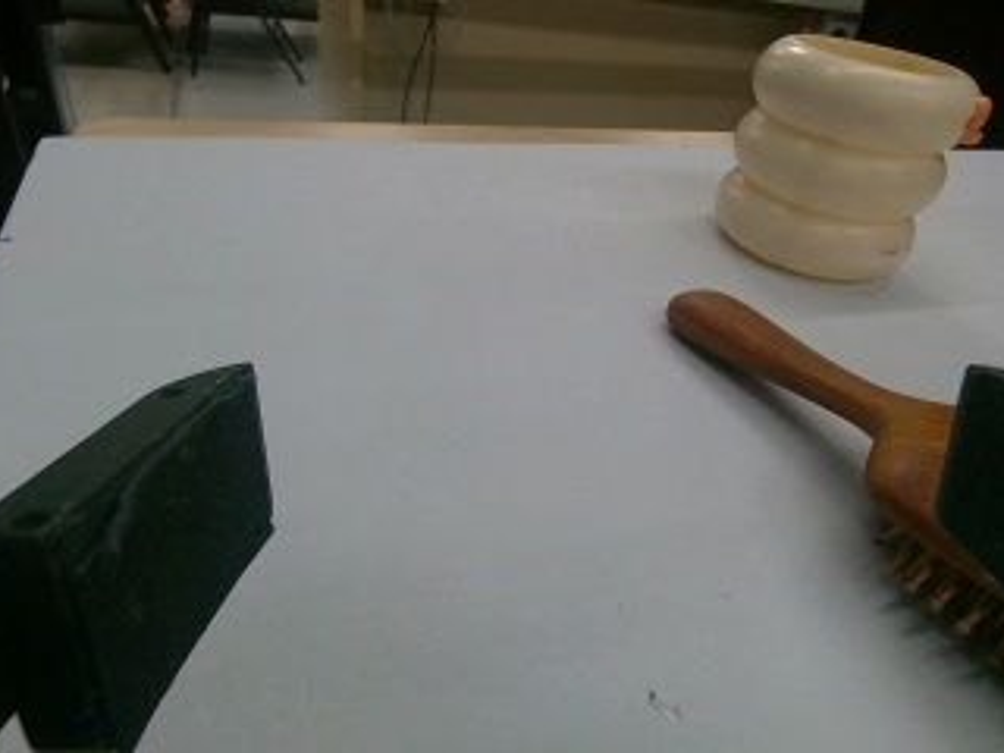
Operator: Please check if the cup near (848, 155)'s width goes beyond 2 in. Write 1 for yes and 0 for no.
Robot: 1
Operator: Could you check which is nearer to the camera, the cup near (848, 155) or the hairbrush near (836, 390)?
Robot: I'd say the hairbrush.
